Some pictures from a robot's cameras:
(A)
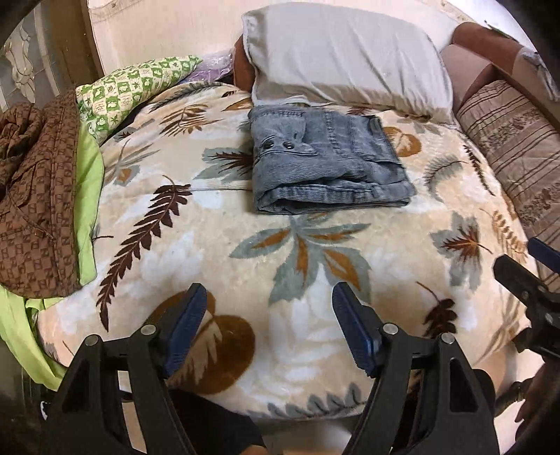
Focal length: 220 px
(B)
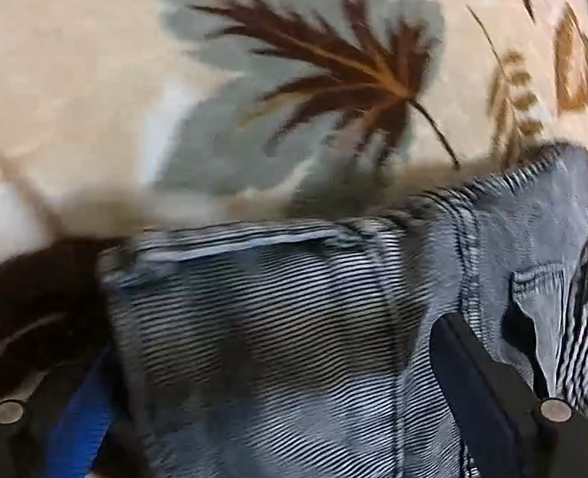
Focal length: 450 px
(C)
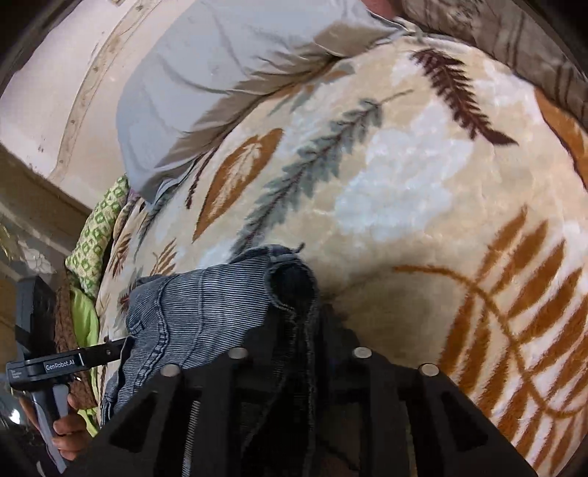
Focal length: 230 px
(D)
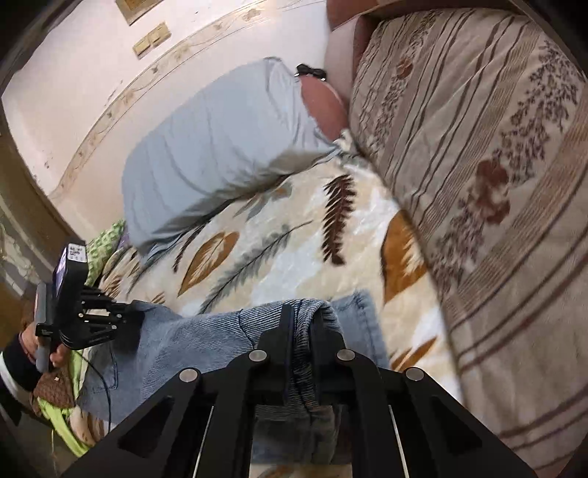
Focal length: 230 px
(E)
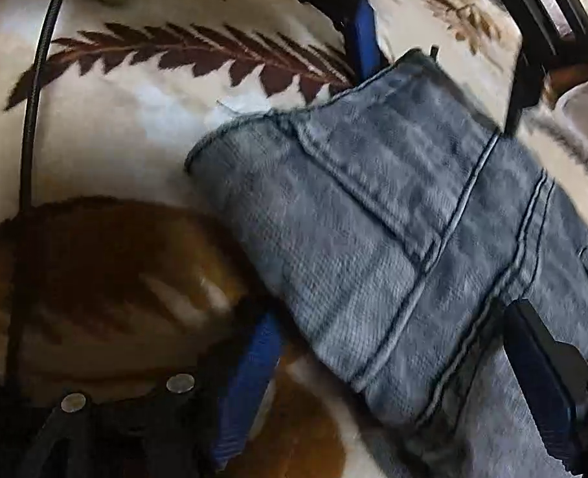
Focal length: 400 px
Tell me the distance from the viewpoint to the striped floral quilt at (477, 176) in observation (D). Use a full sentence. The striped floral quilt at (477, 176) in observation (D) is at a depth of 5.6 in.
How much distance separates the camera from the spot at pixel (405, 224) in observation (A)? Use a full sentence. The estimated depth of the spot at pixel (405, 224) in observation (A) from the camera is 9.9 in.
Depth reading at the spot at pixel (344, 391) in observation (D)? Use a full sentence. In camera coordinates, the spot at pixel (344, 391) in observation (D) has a depth of 2.5 in.
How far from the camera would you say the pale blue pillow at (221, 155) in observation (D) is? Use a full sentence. The range from the camera to the pale blue pillow at (221, 155) in observation (D) is 18.4 in.
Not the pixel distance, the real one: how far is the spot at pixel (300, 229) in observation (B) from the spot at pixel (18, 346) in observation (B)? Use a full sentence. In the real scene, the spot at pixel (300, 229) in observation (B) and the spot at pixel (18, 346) in observation (B) are separated by 3.1 in, point to point.
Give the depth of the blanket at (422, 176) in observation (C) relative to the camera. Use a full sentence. The depth of the blanket at (422, 176) in observation (C) is 4.7 in.
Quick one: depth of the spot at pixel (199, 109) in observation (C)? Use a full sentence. The range from the camera to the spot at pixel (199, 109) in observation (C) is 11.8 in.
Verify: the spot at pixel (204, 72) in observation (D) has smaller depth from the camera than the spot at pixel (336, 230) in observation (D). Nope.
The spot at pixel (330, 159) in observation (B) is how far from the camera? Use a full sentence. In camera coordinates, the spot at pixel (330, 159) in observation (B) has a depth of 6.3 in.
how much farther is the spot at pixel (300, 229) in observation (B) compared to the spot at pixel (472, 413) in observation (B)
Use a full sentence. Relative to the camera, the spot at pixel (300, 229) in observation (B) is deeper than the spot at pixel (472, 413) in observation (B) by 1.1 in.
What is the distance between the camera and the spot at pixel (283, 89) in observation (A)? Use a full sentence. The spot at pixel (283, 89) in observation (A) lies at roughly 16.8 in from the camera.
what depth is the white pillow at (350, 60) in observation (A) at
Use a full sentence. The range from the camera to the white pillow at (350, 60) in observation (A) is 15.2 in.
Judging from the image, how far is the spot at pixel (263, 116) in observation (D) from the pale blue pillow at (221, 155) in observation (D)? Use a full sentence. Between the spot at pixel (263, 116) in observation (D) and the pale blue pillow at (221, 155) in observation (D), the distance is 5.2 in.
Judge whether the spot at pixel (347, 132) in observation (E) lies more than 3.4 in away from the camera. Yep.
